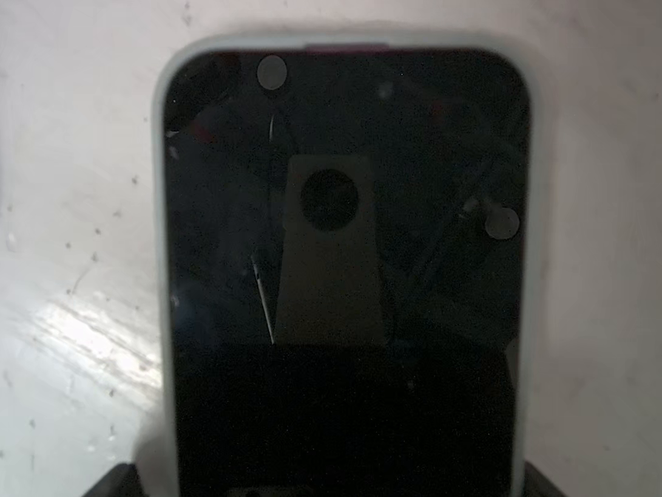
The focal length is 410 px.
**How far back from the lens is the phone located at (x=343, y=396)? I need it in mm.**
Approx. 84 millimeters

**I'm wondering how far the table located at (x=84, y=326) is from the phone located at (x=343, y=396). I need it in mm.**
Approx. 60 millimeters

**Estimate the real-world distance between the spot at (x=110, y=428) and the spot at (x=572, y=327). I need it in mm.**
Approx. 108 millimeters

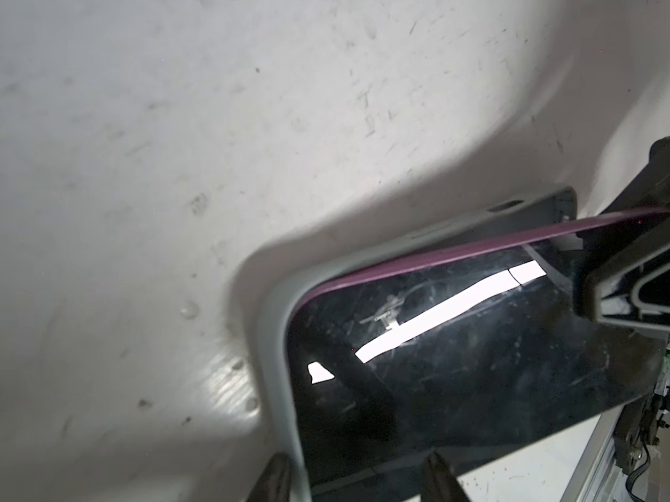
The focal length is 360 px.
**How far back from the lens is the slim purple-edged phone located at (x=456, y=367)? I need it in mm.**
Approx. 111 millimeters

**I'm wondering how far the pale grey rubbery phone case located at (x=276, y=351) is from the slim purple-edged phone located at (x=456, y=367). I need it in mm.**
Approx. 59 millimeters

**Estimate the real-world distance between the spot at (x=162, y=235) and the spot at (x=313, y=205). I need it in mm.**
Approx. 35 millimeters

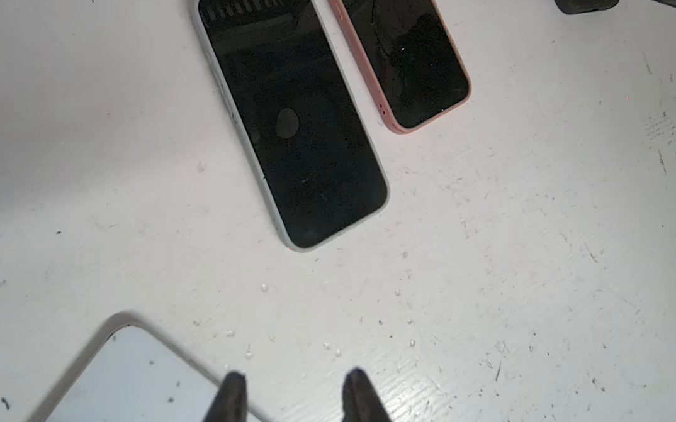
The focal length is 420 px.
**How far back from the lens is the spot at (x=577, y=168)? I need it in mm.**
Approx. 352 millimeters

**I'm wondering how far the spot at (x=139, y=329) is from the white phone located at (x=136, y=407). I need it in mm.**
Approx. 32 millimeters

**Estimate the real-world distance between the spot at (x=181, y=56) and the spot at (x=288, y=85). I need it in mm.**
Approx. 62 millimeters

